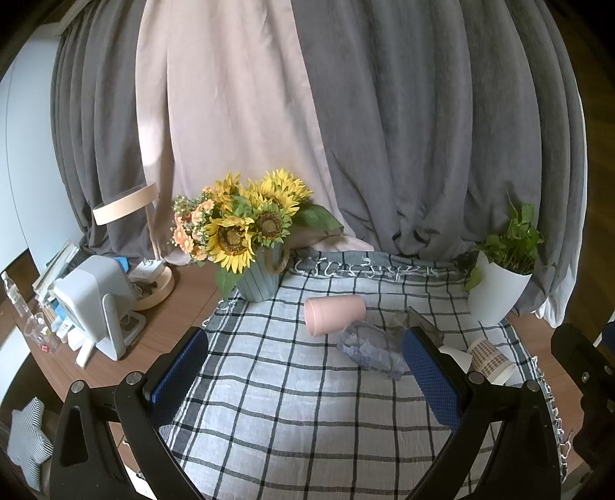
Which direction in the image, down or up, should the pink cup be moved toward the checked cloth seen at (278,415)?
down
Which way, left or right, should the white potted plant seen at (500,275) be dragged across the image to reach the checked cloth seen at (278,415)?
left
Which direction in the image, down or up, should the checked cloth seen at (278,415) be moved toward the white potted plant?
up
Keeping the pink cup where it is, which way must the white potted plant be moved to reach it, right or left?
left
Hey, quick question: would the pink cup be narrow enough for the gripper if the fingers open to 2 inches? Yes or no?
no
